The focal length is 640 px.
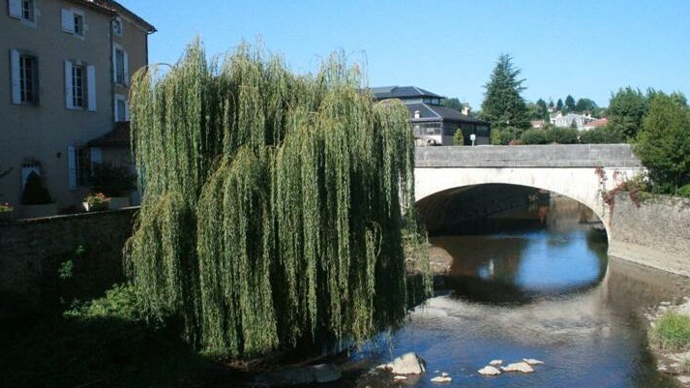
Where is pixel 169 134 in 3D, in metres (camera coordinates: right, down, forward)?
(-3.38, -1.16, 12.50)

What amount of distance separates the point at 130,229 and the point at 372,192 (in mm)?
6799

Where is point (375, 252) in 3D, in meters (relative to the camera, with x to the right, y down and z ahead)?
(0.62, 1.16, 12.85)

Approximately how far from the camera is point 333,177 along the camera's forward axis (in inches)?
470

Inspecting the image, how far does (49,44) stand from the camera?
17.9 m

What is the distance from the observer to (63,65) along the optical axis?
60.5 ft

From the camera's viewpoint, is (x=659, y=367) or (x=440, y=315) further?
(x=440, y=315)

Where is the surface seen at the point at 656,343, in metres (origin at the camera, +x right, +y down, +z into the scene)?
(7.53, 3.62, 15.34)

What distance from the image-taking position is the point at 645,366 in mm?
14009

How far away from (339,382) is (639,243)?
16577 mm

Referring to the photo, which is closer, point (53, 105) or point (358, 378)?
point (358, 378)

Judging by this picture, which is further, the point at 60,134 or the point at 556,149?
the point at 556,149

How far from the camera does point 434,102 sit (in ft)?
177

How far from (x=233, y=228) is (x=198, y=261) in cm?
114

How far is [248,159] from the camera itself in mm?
11892

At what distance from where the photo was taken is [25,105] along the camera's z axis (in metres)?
17.1

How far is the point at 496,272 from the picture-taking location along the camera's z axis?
974 inches

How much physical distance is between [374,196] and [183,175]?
12.3 ft

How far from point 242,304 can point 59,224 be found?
198 inches

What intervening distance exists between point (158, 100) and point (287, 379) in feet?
20.3

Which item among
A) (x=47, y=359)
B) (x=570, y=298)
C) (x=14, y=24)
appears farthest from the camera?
(x=570, y=298)

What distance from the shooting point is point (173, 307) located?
1243 centimetres

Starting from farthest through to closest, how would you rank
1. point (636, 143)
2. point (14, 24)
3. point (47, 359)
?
point (636, 143) → point (14, 24) → point (47, 359)
